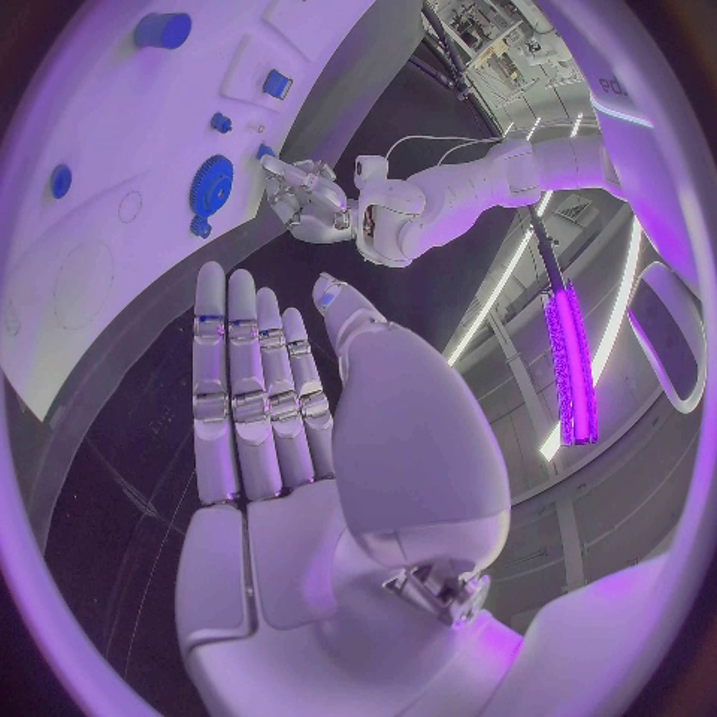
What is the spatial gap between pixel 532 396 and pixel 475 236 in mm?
1339

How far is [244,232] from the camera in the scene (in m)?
0.33

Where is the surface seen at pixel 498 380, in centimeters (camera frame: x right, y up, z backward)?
(172.8, -21.3, -200.1)

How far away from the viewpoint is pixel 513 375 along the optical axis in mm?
1809

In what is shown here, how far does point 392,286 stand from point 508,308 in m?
2.09

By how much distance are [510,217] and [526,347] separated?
1.42 meters

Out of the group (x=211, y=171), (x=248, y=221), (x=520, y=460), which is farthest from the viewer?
(x=520, y=460)

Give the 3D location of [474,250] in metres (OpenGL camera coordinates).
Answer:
(0.691, 0.486, -0.950)

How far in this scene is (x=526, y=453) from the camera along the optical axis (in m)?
1.50

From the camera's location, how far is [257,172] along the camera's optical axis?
24.0 centimetres

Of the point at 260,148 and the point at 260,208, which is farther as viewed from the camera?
the point at 260,208

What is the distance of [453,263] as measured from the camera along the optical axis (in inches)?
39.27

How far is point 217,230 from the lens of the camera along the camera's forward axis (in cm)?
24.0

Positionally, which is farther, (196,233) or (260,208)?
(260,208)

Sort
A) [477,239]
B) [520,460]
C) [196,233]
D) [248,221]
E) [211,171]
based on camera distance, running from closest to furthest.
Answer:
[211,171] → [196,233] → [248,221] → [477,239] → [520,460]

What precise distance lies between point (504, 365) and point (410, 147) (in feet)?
7.21

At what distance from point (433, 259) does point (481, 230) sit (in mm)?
317

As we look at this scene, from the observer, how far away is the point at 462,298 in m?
1.10

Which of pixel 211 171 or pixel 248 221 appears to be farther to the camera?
pixel 248 221

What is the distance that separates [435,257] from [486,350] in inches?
69.63

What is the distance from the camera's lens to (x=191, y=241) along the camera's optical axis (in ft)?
0.63

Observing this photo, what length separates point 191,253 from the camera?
207 millimetres

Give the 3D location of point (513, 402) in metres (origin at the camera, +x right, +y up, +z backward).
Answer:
(1.785, -0.398, -1.785)
